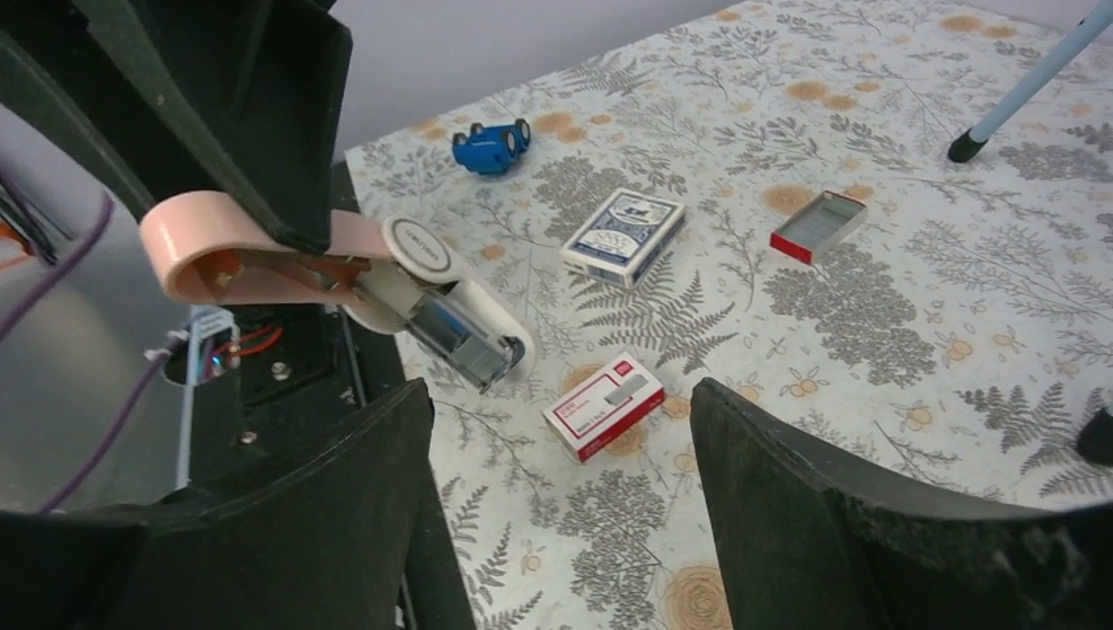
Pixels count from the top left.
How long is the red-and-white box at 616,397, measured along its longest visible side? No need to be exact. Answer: 7 centimeters
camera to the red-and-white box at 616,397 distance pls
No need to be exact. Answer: 35 centimeters
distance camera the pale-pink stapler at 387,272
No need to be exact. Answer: 17 centimeters
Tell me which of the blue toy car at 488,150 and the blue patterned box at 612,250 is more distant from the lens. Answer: The blue toy car
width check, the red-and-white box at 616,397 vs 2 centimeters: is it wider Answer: Yes
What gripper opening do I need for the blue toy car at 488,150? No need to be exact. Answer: 5 centimeters
